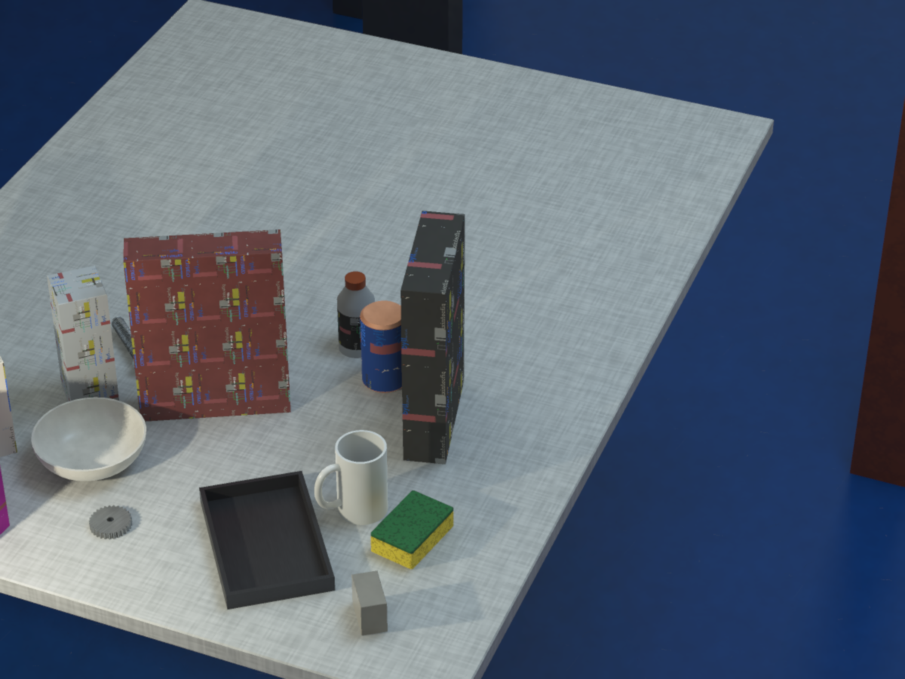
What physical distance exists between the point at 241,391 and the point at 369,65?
3.174 feet

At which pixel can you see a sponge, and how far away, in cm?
[412,529], 295.9 cm

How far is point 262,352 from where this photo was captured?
3.130m

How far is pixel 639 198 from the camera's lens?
362.5 cm

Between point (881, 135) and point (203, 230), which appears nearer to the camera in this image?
point (203, 230)

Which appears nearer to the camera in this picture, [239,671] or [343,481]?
[343,481]

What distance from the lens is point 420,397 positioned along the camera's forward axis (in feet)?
9.994

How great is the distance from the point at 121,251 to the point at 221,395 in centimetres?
44.4

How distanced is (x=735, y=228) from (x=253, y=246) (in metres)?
2.354

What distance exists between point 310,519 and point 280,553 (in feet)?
0.222

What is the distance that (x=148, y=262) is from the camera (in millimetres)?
3017

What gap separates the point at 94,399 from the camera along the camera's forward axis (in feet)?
10.337

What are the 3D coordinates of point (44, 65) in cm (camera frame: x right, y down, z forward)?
(-104.3, -70.0, 576.8)

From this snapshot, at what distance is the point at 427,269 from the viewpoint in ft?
9.757

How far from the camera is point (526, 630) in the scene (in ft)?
13.729

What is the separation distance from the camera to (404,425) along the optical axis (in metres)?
3.080

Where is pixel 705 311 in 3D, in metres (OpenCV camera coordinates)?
(0.555, -0.060, 4.954)

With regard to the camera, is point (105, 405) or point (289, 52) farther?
point (289, 52)
